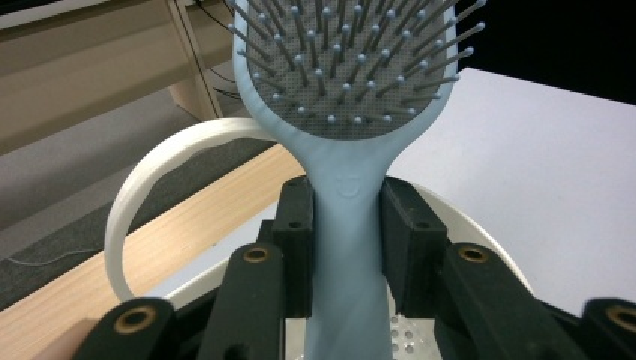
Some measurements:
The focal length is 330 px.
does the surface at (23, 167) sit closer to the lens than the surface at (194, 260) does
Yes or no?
no
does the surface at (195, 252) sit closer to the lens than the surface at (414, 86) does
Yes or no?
no
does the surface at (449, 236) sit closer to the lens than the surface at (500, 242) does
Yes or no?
yes
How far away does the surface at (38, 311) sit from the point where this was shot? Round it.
The camera is 27 cm from the surface at (38, 311).
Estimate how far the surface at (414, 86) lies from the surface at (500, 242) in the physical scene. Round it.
The distance is about 20 cm.
